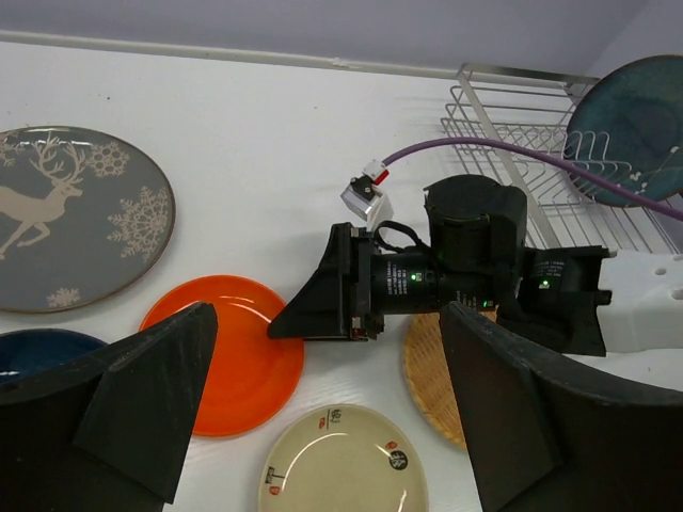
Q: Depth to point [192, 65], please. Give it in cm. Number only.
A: 57.0
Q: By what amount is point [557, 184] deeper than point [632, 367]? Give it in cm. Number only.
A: 14.1
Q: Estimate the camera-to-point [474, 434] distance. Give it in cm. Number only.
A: 11.4
